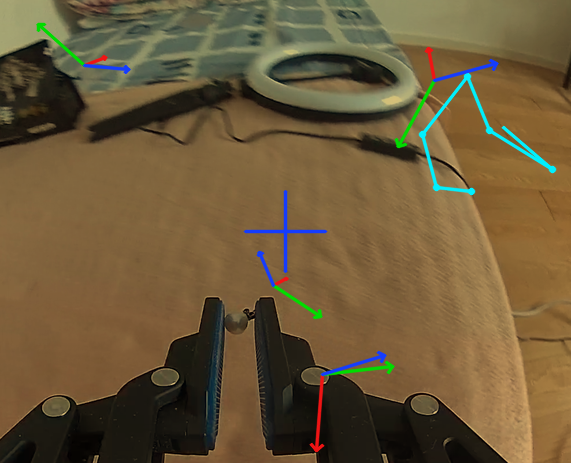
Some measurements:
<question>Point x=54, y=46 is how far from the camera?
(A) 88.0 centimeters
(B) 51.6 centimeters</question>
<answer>(A)</answer>
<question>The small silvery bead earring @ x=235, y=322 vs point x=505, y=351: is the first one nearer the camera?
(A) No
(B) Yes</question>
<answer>(B)</answer>
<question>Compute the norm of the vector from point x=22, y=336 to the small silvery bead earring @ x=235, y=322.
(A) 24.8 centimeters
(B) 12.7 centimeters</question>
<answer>(A)</answer>
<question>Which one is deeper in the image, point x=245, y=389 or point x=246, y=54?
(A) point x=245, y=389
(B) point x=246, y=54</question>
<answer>(B)</answer>
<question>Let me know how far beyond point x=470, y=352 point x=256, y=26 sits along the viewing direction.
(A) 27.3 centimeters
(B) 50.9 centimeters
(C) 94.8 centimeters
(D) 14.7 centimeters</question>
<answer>(B)</answer>
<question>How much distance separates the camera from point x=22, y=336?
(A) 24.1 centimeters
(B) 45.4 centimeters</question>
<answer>(A)</answer>
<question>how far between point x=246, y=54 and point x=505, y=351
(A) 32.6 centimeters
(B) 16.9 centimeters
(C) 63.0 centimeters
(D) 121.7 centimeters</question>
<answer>(C)</answer>
